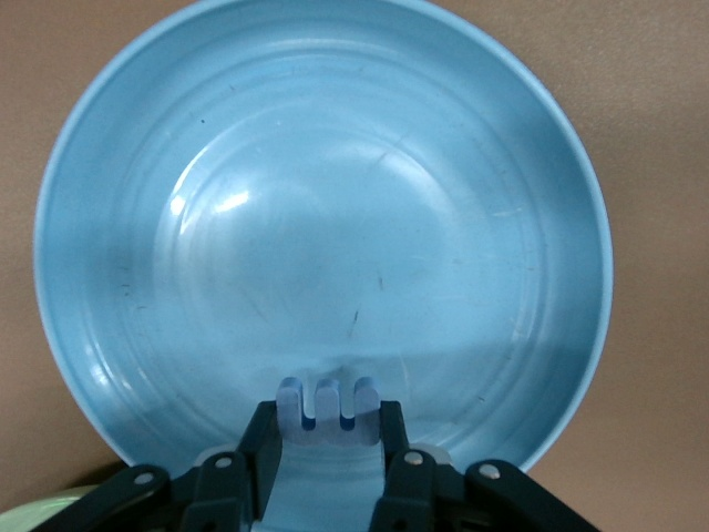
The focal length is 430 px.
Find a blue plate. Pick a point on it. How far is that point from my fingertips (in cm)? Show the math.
Where the fingertips would meet: pixel (328, 424), depth ~ 16.4 cm
Blue plate: pixel (311, 191), depth ~ 16.1 cm
Ahead = object depth - fingertip depth = 16.1 - 16.4 = -0.3 cm
Right of the fingertips ~ -0.6 cm
Down from the fingertips ~ -8.8 cm
Distance = sqrt(ahead**2 + right**2 + down**2) = sqrt((-0.3)**2 + (-0.6)**2 + (-8.8)**2) = 8.8 cm
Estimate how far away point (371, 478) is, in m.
0.17
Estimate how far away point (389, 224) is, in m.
0.16
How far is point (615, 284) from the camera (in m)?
0.17
